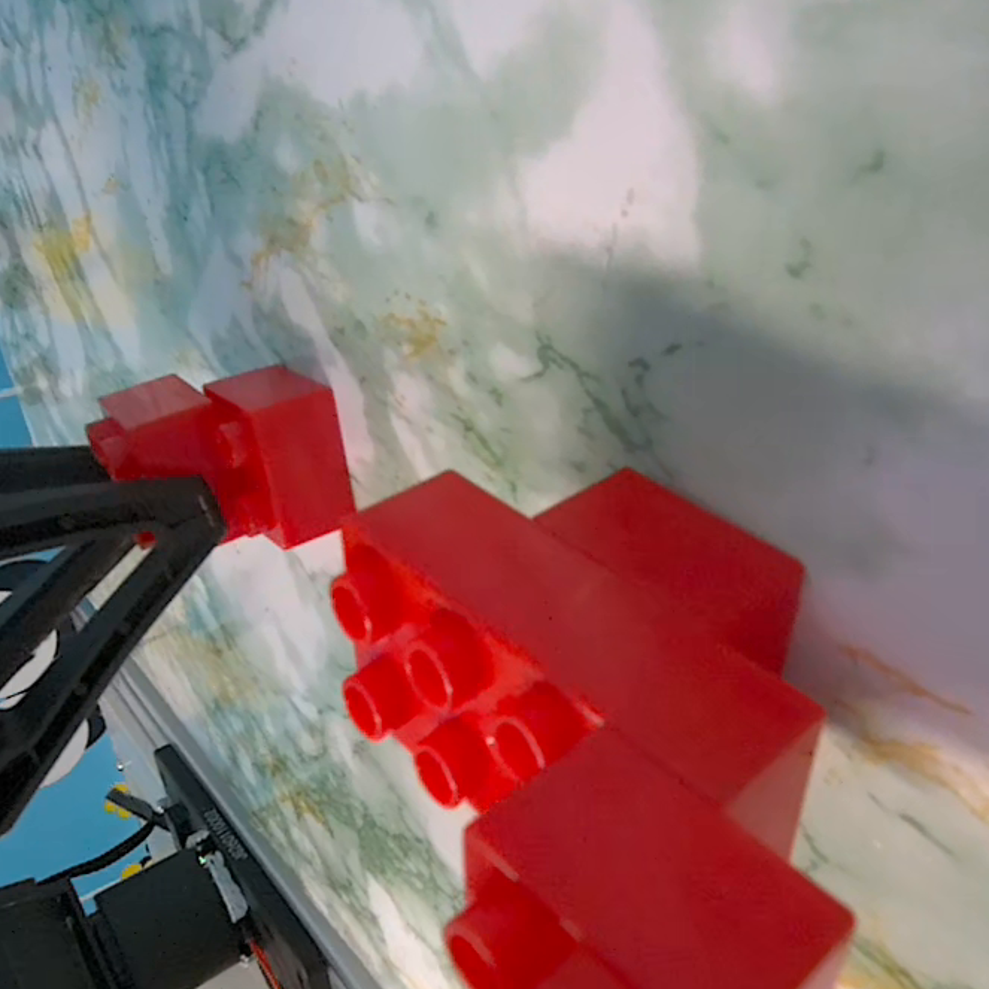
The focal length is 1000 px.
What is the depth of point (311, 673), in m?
0.315
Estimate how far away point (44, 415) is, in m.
0.555
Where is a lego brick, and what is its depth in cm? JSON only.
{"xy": [606, 862], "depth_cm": 9.0}
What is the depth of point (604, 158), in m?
0.134
